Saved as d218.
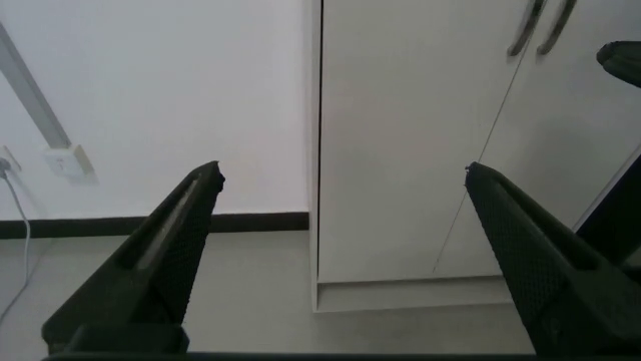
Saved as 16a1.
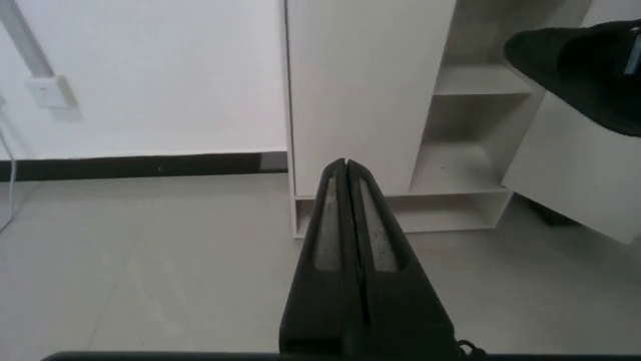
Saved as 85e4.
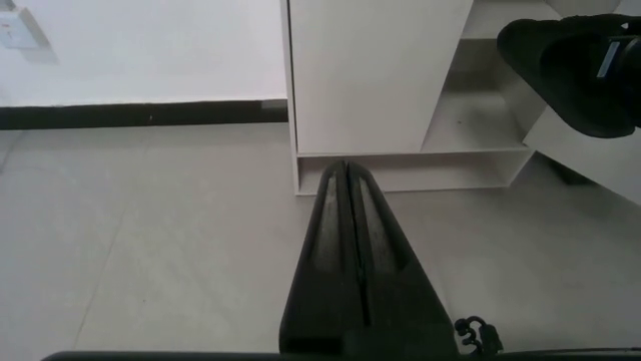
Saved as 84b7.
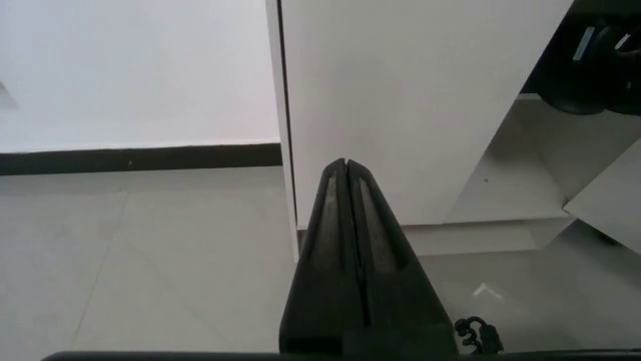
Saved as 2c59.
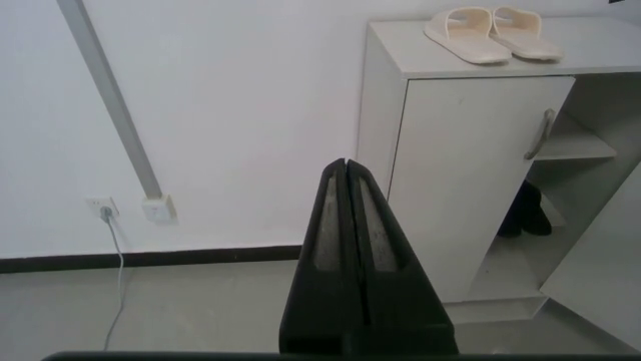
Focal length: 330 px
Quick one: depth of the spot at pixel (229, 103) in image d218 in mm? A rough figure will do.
671

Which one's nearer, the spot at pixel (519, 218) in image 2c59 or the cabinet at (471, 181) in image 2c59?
cabinet at (471, 181) in image 2c59

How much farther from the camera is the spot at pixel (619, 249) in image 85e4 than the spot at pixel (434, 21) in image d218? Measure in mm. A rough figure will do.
325

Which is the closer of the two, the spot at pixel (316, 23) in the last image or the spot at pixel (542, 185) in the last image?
spot at pixel (316, 23) in the last image

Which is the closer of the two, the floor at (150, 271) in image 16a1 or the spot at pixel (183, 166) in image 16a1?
floor at (150, 271) in image 16a1

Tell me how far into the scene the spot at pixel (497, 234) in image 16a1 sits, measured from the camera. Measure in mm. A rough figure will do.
790

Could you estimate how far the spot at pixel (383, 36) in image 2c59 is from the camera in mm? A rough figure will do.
560

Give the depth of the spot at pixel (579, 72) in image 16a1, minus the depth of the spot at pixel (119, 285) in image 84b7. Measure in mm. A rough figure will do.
-269

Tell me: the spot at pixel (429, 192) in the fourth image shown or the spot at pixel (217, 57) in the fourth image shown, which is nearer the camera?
spot at pixel (429, 192) in the fourth image shown

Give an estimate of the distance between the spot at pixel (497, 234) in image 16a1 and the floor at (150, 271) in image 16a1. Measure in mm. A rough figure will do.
803

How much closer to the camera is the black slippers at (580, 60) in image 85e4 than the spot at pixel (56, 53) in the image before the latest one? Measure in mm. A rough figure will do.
199

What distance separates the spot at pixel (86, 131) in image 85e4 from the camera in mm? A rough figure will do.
805

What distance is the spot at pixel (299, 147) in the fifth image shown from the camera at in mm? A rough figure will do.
808

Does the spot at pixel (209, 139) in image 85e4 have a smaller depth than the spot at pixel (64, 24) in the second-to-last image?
No.

